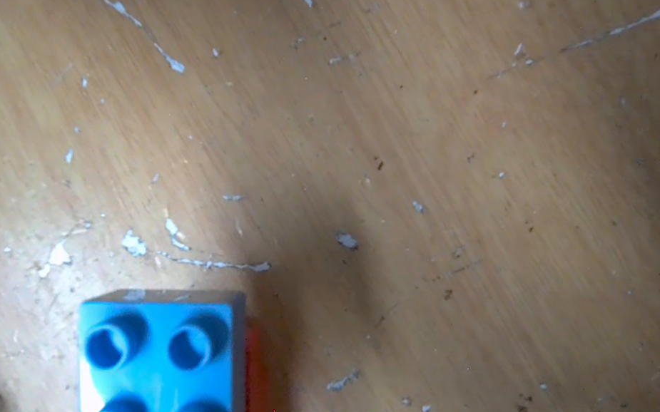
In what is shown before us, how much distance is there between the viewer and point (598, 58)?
0.525 ft

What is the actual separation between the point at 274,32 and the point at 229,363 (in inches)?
4.07

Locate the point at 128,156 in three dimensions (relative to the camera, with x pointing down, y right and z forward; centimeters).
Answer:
(-1.5, -6.6, 15.2)

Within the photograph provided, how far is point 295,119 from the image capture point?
0.155 m

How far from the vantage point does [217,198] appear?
15.3 cm

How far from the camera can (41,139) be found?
15.1 centimetres

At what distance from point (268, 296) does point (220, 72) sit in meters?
0.069

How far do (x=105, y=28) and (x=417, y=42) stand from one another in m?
0.100

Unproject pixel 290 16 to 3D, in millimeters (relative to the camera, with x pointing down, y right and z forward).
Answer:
(-56, -14, 156)

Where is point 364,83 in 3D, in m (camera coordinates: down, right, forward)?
(-0.036, 0.010, 0.156)

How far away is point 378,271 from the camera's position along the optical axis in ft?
0.504

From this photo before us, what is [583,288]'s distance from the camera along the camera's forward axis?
156 mm

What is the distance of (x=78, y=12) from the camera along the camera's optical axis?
0.153 m

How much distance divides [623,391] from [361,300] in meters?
0.086

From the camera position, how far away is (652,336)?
0.157 meters

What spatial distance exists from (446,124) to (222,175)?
0.072 m

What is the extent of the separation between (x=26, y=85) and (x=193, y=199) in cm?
6.5

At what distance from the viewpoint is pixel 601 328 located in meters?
0.156
